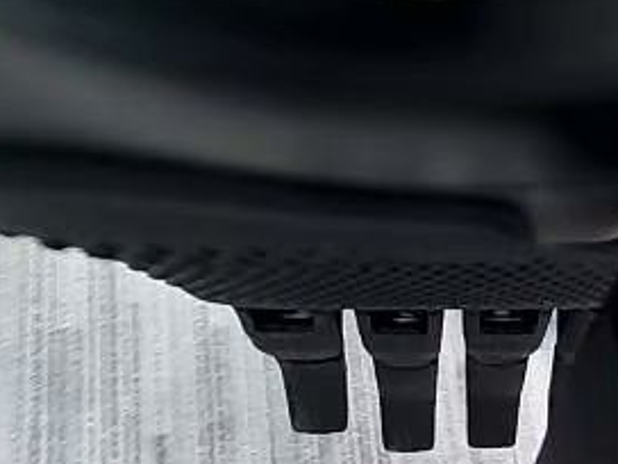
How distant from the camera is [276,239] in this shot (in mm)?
71

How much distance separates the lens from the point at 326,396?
0.16m

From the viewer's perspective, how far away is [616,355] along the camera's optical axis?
0.07 metres

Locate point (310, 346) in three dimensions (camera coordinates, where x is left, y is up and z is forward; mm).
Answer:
(0, -23, 144)

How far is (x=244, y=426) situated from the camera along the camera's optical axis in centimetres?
64.1

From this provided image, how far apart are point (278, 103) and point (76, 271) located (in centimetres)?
67.1

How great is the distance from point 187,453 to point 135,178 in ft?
1.98

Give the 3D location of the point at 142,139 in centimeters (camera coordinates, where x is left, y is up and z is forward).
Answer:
(1.3, 0.7, 6.5)

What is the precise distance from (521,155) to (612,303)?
2.5 centimetres

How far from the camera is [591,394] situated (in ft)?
0.23

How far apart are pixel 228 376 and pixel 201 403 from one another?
0.03 metres

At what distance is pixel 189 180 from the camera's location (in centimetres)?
6.8

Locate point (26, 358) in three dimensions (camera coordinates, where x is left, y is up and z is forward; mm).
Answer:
(240, -115, 667)

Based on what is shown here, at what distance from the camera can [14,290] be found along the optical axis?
0.69m

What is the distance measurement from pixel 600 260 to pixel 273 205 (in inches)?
1.41

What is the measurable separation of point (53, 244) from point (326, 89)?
0.116 feet

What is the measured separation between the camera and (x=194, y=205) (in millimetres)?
70

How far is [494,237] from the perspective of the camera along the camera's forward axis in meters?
0.07
